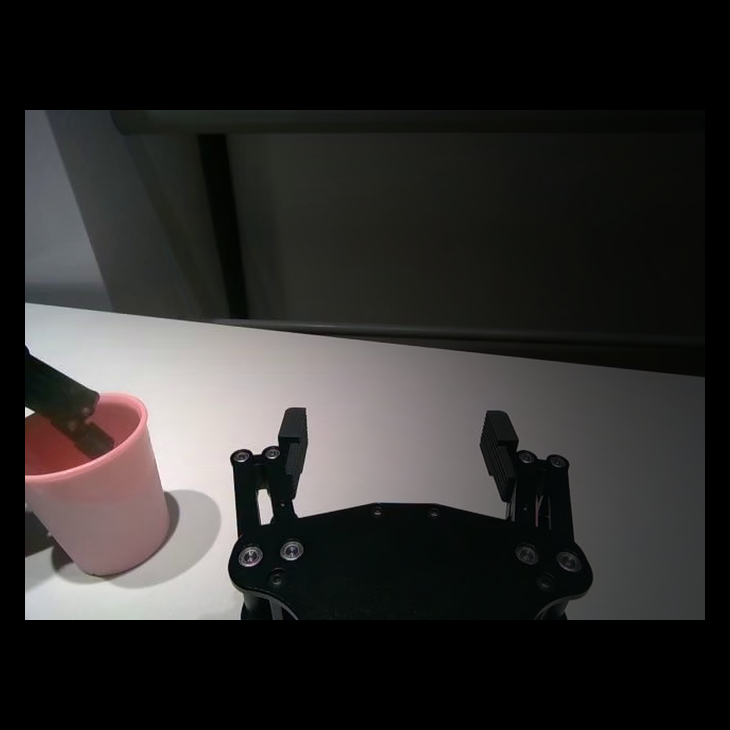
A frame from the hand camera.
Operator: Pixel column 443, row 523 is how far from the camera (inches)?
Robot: 4.4 inches
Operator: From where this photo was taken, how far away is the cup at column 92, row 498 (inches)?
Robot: 7.8 inches
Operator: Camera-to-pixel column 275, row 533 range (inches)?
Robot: 4.3 inches
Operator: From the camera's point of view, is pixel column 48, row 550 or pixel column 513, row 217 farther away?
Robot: pixel column 513, row 217
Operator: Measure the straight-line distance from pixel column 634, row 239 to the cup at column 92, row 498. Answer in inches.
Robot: 38.5 inches
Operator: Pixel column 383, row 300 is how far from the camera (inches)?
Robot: 37.8 inches
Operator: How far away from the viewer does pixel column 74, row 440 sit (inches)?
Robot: 8.6 inches
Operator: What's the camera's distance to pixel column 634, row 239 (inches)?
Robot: 32.9 inches
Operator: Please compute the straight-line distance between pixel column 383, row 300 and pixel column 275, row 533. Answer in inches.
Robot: 34.6 inches
